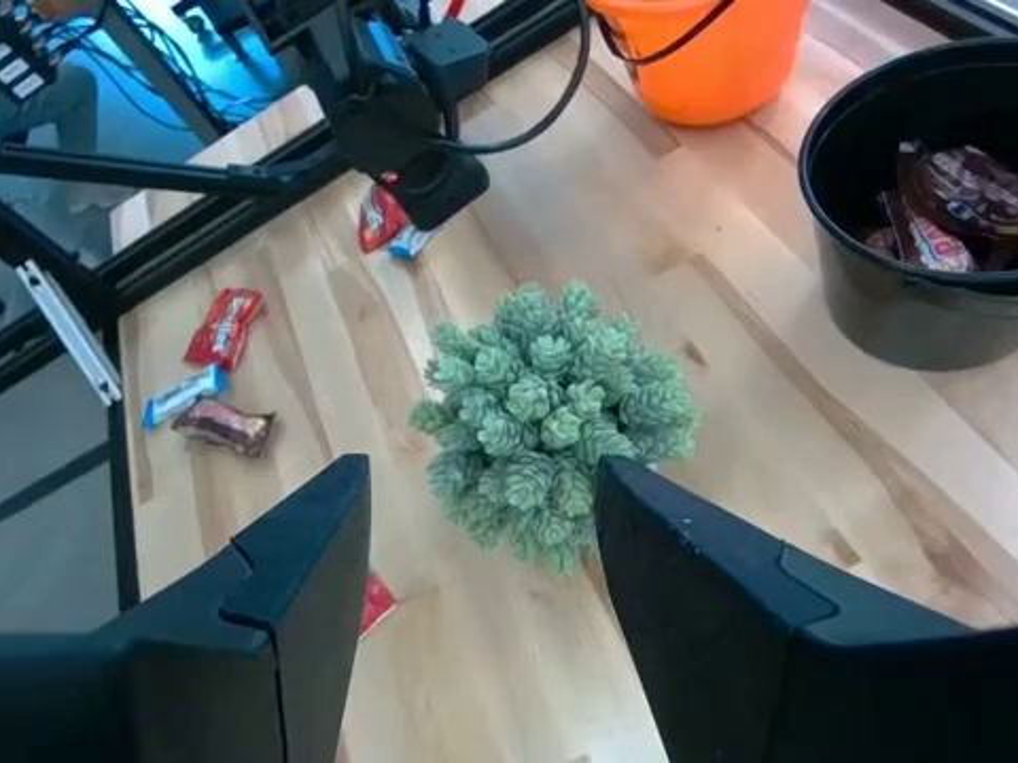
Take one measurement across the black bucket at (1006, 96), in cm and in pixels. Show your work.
True span ≈ 16.6 cm
Edge pixels: (958, 43), (958, 367)
Span in pixels = 367 - 43 = 324 px
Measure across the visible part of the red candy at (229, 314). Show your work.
True span ≈ 7.6 cm
Edge pixels: (210, 362), (241, 288)
Span in pixels = √((241 - 210)² + (362 - 288)²) = 80 px
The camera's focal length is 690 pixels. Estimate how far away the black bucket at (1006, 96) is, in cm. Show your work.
Depth = focal length × true span / span in pixels = 690 × 16.6 / 324 = 35.4 cm
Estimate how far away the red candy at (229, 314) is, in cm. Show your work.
Depth = focal length × true span / span in pixels = 690 × 7.6 / 80 = 65.5 cm
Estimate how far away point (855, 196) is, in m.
0.399
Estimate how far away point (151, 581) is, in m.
0.538
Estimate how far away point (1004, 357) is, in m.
0.370
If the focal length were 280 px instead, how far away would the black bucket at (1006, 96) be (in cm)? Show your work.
Depth = focal length × true span / span in pixels = 280 × 16.6 / 324 = 14.3 cm
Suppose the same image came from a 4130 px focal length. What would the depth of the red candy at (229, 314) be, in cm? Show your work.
Depth = focal length × true span / span in pixels = 4130 × 7.6 / 80 = 392.4 cm
